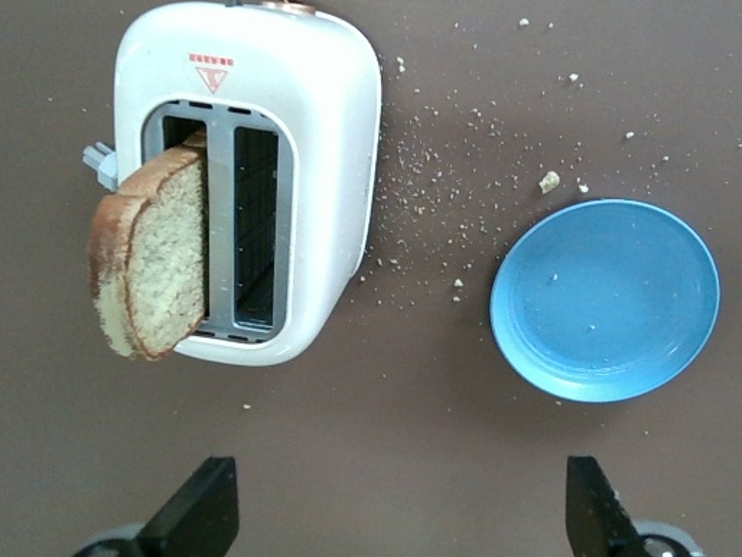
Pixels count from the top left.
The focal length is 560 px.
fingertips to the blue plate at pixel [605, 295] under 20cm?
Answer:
no
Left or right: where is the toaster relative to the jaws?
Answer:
left
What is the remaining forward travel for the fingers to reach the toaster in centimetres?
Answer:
14.7cm
